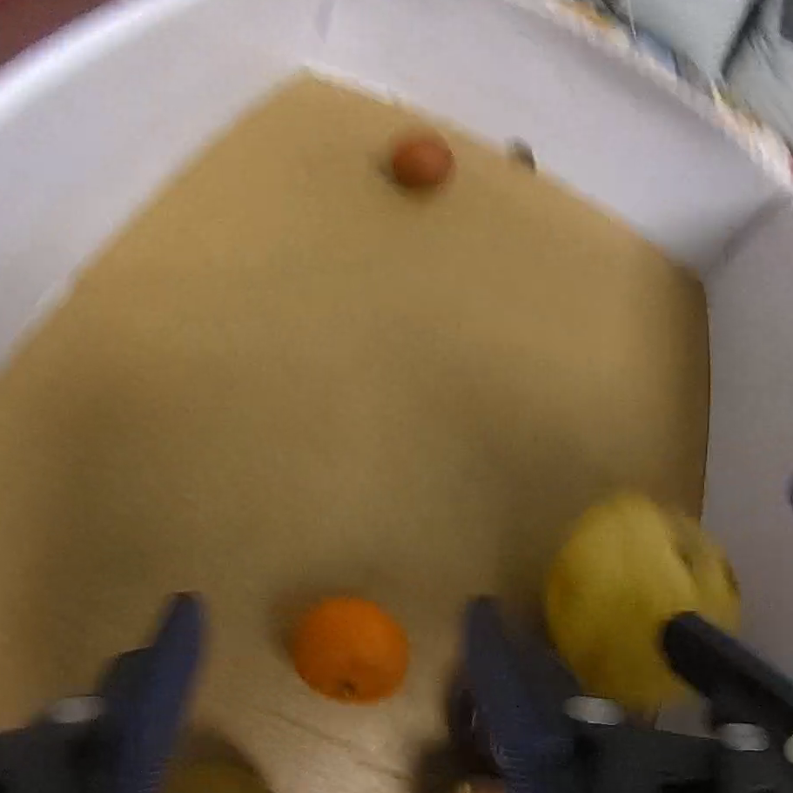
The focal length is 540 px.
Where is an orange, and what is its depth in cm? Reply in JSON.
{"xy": [348, 646], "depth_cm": 14.0}
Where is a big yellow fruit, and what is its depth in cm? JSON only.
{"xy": [634, 564], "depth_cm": 13.6}
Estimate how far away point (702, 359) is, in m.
0.24
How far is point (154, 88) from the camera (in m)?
0.16
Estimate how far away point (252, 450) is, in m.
0.18
